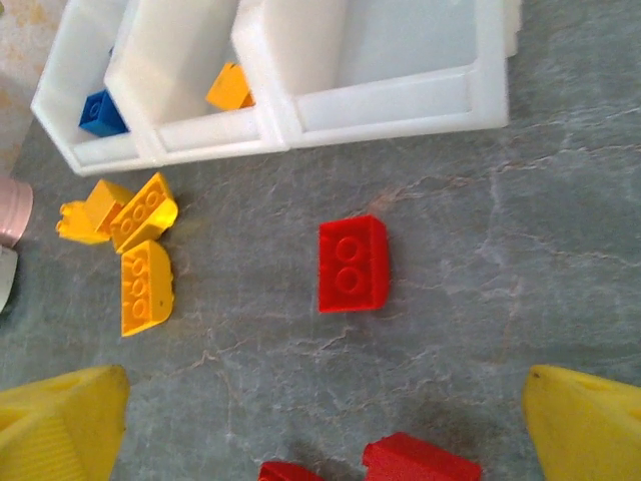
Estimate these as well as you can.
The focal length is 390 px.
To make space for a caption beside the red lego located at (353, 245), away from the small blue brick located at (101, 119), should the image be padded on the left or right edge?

right

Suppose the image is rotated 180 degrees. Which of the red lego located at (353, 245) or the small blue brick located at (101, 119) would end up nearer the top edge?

the red lego

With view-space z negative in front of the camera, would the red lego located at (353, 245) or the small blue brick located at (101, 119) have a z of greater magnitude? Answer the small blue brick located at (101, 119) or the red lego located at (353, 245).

the small blue brick

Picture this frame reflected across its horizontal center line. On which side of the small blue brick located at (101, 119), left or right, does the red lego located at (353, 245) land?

right

